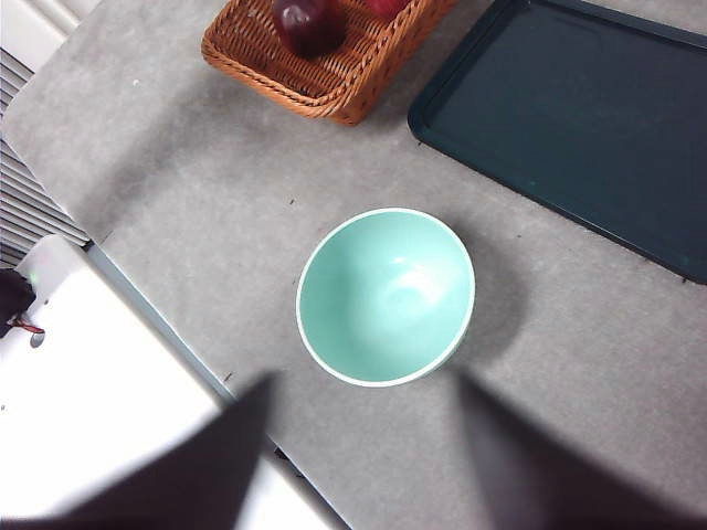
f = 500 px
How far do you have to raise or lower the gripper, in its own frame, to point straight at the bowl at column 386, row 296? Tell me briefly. You'd move 3.2 inches down.
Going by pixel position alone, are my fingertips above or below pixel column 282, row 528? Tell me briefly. In the image, the fingertips are above pixel column 282, row 528.
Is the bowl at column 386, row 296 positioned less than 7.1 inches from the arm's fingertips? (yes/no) No.
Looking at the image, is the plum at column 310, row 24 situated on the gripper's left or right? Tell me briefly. I'm going with left.
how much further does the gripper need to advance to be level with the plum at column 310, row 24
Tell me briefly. The plum at column 310, row 24: 15.2 inches.
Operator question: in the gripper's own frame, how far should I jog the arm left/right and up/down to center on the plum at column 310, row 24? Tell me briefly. The gripper should go 1.8 inches left and 4.3 inches up.
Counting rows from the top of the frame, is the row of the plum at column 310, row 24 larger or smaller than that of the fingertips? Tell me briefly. The row number is smaller for the plum at column 310, row 24.
